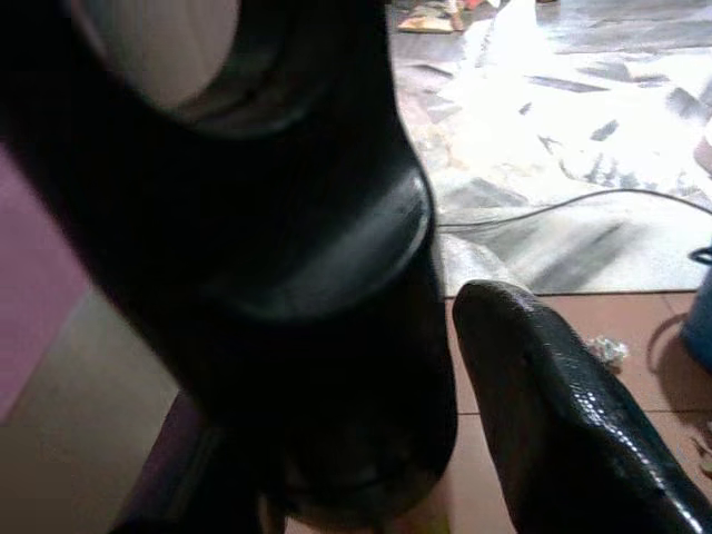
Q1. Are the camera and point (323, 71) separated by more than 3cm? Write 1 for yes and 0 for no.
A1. 1

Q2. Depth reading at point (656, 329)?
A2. 91.9cm

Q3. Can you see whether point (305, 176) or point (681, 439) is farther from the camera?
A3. point (681, 439)

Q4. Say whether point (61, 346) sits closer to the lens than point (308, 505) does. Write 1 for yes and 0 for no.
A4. 0

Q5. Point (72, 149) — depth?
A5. 6.6cm

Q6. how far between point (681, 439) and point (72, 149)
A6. 99.2cm

